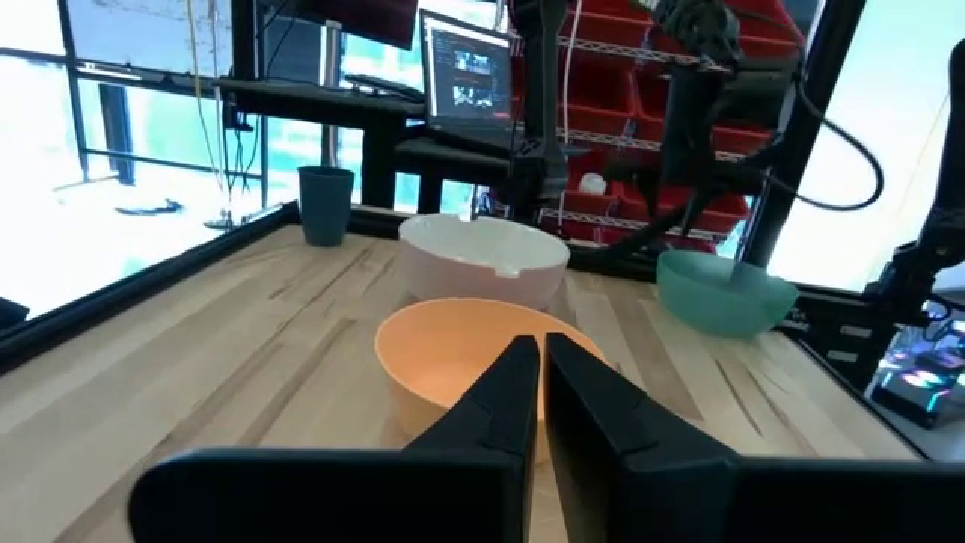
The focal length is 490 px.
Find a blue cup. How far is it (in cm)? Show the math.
Location: (326, 183)
Opposite edges: (325, 168), (325, 246)
Size in pixels = 246 - 168 = 78 px
Physical size ≈ 11.2 cm
Depth = focal length × physical size / size in pixels = 490 × 11.2 / 78 = 70.4 cm
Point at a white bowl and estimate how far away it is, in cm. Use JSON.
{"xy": [498, 246], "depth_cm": 59.0}
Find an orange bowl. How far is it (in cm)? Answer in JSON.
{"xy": [444, 337], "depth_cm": 42.3}
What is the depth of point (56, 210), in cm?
310.1
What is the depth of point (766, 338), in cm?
63.5
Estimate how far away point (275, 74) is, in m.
1.211
